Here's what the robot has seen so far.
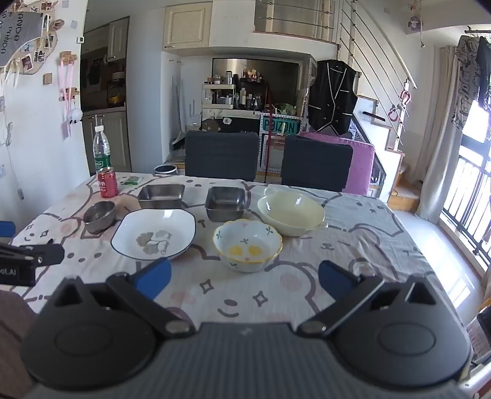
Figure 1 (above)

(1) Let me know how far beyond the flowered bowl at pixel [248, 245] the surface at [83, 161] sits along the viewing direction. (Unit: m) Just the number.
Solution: 0.679
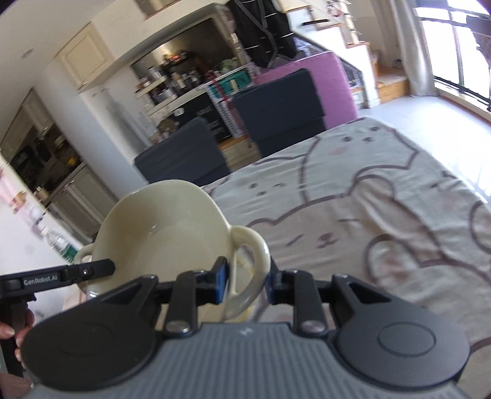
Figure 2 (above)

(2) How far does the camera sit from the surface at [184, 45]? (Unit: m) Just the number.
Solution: 1.840
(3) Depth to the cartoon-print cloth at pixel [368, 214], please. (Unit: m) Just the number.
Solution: 0.370
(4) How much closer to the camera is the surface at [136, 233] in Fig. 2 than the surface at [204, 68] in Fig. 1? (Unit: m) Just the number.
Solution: 2.092
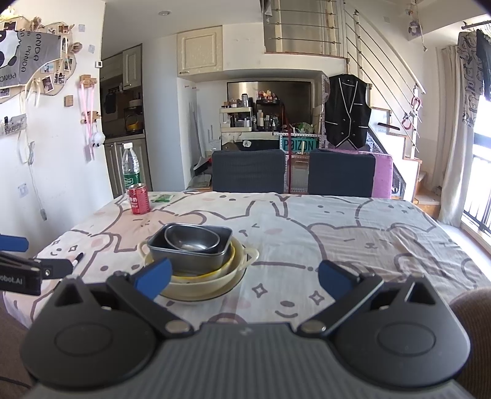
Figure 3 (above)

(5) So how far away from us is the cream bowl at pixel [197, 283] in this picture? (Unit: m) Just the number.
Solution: 0.324
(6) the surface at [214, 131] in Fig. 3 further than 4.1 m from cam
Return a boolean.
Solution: False
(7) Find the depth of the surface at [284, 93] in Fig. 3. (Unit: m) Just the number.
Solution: 2.405
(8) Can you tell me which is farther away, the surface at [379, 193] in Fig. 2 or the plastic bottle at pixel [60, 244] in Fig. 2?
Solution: plastic bottle at pixel [60, 244] in Fig. 2
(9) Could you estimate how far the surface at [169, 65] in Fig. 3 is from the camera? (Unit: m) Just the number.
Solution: 1.973
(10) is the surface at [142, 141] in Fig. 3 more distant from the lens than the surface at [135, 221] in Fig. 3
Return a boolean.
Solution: True
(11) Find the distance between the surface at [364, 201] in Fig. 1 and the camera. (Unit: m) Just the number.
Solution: 0.771
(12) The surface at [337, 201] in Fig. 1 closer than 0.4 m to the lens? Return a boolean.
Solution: False
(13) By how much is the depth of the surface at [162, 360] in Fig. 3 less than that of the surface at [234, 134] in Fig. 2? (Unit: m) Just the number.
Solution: 2.074
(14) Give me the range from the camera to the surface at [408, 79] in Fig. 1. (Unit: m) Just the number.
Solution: 1.703
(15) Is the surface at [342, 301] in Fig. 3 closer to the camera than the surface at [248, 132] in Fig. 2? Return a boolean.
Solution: True
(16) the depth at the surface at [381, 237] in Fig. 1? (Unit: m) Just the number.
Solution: 0.578
